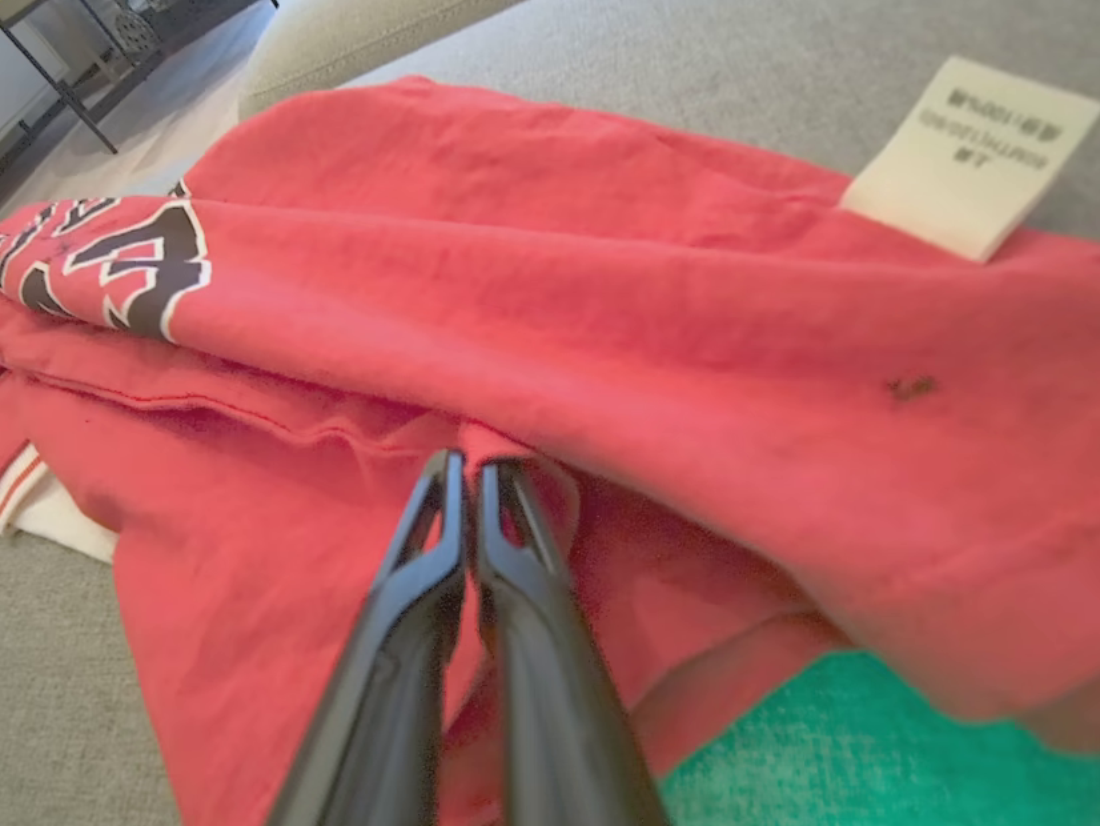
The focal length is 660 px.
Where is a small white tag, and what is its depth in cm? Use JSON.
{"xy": [972, 159], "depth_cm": 11.0}
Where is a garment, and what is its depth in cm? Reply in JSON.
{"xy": [907, 452], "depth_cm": 9.0}
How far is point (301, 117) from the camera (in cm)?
19.5
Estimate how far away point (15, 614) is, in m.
0.17
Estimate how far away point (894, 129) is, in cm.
13.9
